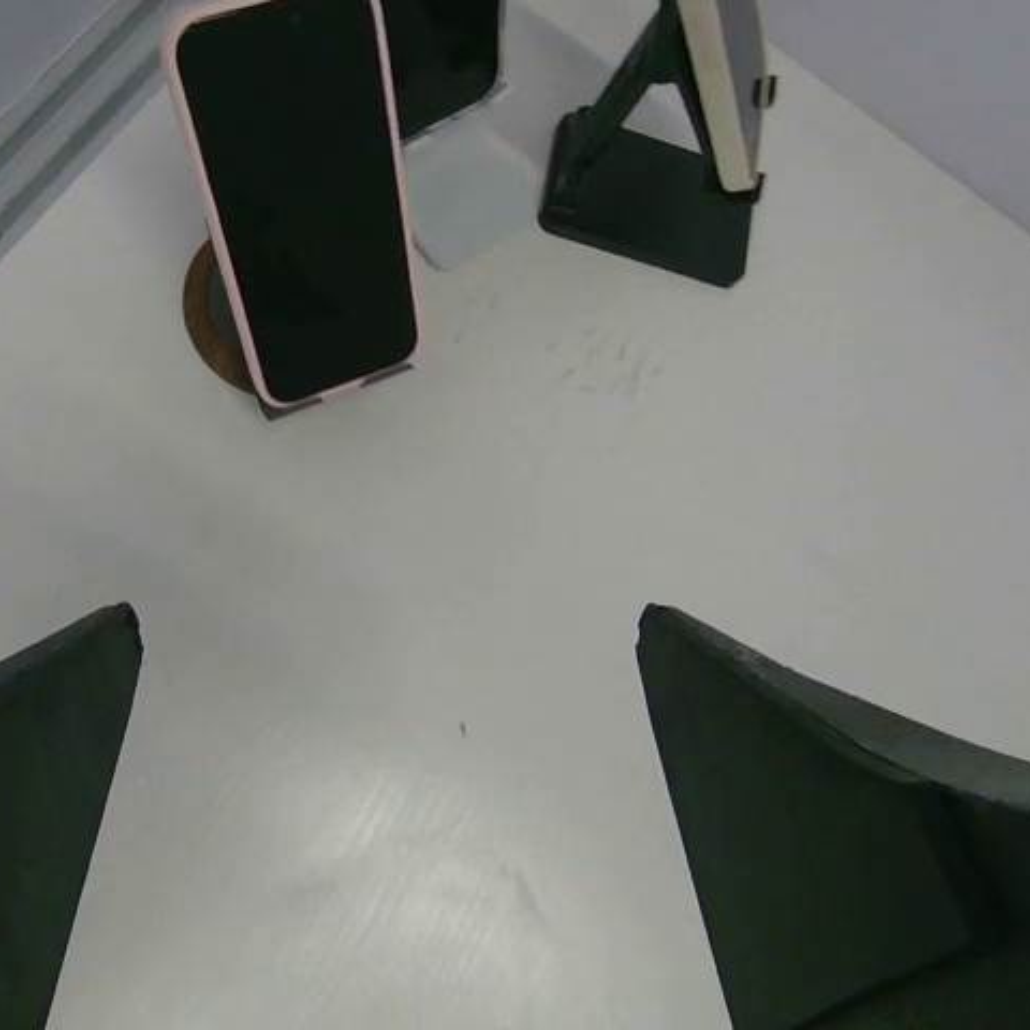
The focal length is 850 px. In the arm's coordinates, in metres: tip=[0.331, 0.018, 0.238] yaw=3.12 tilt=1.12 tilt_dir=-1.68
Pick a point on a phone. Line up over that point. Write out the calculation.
Phone: at (284, 91)
Going straight down, the gripper lands at: (300, 682)
Offset right in the picture ≈ -0.020 m
Offset up in the picture ≈ 0.190 m
Picture right, in the arm's axes = (cos(yaw), sin(yaw)) = (cos(3.12), sin(3.12)) = (-1.000, 0.022)
Picture up, in the arm's axes = (-sin(yaw), cos(yaw)) = (-0.022, -1.000)
Move = offset right × picture right + offset up × picture up = -0.020 × (-1.000, 0.022) + 0.190 × (-0.022, -1.000) = (0.016, -0.190) m
Target = tip + move = (0.331, 0.018) + (0.016, -0.190) = (0.347, -0.172) m
Length of the move = √(0.016² + (-0.190)²) = 0.191 m
Already lined up (within 0.02 m)? 0.191 ≥ 0.02, so no
